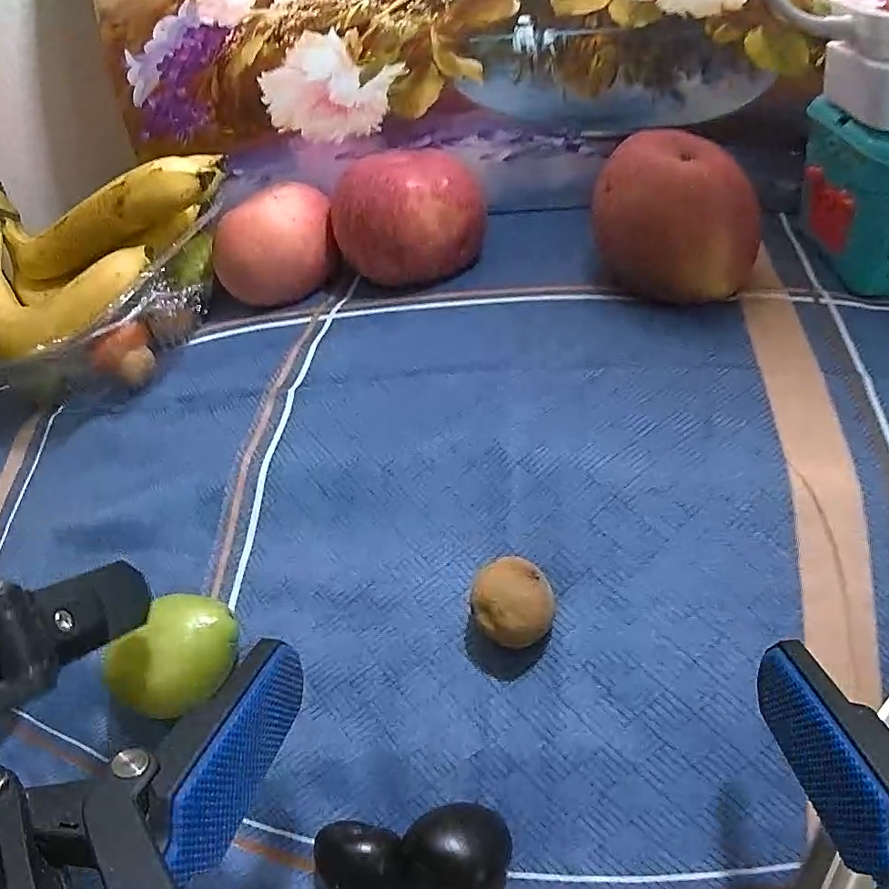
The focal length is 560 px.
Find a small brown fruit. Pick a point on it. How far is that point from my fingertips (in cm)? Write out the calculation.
Where the fingertips would meet: at (530, 640), depth ≈ 12.9 cm
Small brown fruit: at (510, 602), depth ≈ 14.8 cm
Forward = object depth - fingertip depth = 14.8 - 12.9 = 1.9 cm
Right of the fingertips ≈ -0.5 cm
Down from the fingertips ≈ -0.5 cm
Total distance = √(forward² + right² + down²) = √(1.9² + (-0.5)² + (-0.5)²) = 2.0 cm
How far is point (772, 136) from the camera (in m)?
0.24
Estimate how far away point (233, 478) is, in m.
0.21
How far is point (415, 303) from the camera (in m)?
0.25
